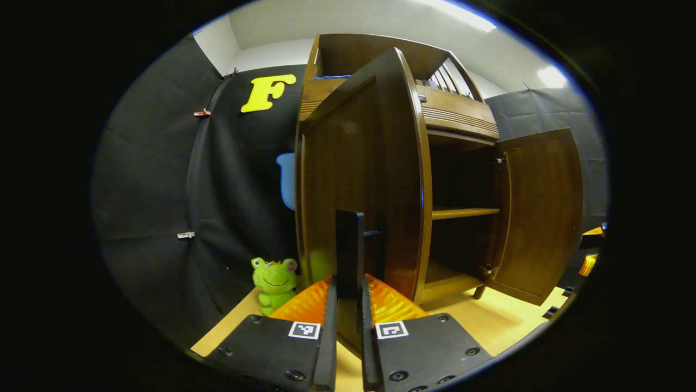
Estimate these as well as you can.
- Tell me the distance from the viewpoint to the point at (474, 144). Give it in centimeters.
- 36.9 cm, roughly.
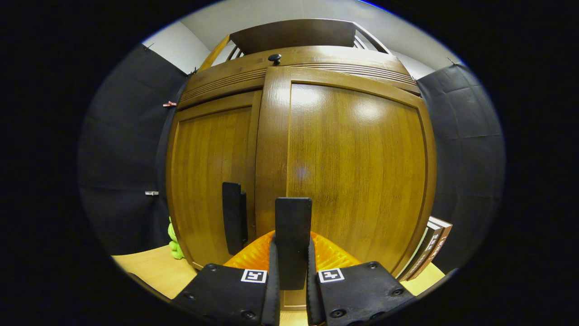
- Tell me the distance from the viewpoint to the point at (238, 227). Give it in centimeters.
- 18.9 cm, roughly.
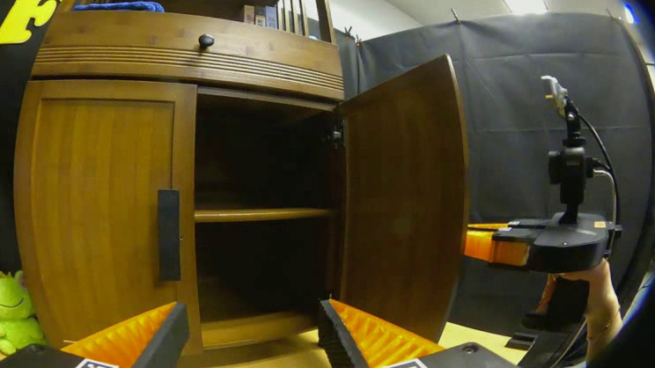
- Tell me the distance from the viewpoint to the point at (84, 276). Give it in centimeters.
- 27.6 cm, roughly.
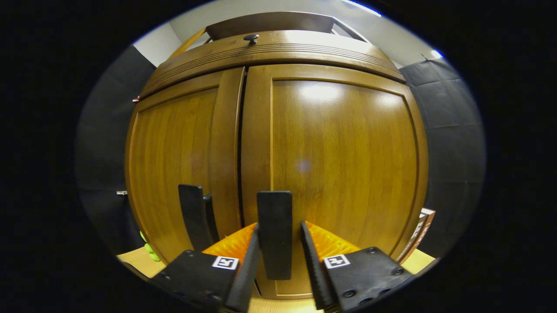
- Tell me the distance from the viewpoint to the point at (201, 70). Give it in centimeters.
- 15.7 cm, roughly.
